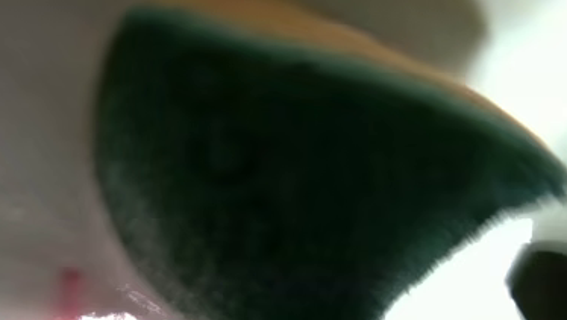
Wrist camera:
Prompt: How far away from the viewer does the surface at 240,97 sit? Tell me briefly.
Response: The estimated depth of the surface at 240,97 from the camera is 7.4 cm.

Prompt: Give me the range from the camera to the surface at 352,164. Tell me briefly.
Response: The surface at 352,164 sits 7.5 cm from the camera.

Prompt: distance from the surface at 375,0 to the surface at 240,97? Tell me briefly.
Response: The distance separating the surface at 375,0 and the surface at 240,97 is roughly 3.1 cm.

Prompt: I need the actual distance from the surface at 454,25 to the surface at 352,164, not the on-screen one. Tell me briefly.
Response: Measured in 3D, the distance from the surface at 454,25 to the surface at 352,164 is 3.8 cm.

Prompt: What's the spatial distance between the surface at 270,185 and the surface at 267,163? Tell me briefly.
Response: The 3D distance between the surface at 270,185 and the surface at 267,163 comes to 0.3 cm.

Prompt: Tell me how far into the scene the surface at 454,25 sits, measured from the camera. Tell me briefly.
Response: Looking through the camera, the surface at 454,25 is about 9.4 cm away.

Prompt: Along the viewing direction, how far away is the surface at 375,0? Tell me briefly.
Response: Relative to the camera, the surface at 375,0 sits at a depth of 8.7 cm.

